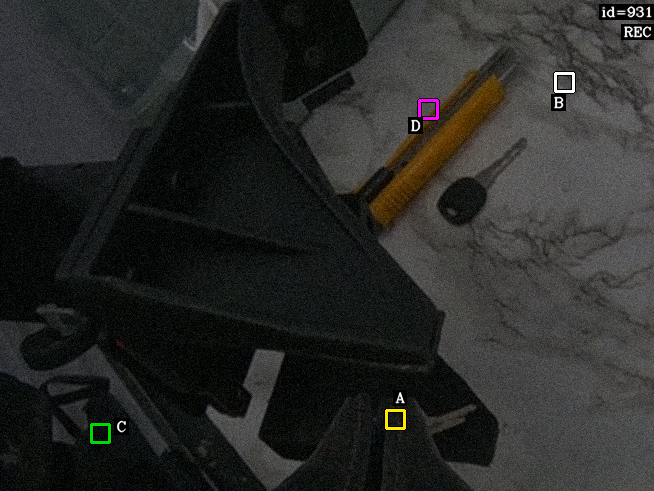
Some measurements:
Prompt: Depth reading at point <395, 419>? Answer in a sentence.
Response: I'd say 5.0 inches.

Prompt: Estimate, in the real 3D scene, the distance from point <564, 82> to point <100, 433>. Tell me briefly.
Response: Around 14.8 inches.

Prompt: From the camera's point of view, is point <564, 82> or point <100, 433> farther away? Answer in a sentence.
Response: Point <100, 433> is more distant.

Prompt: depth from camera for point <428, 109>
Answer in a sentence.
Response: Point <428, 109> sits about 18.3 inches away.

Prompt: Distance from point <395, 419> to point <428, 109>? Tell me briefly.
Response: ~14.2 inches

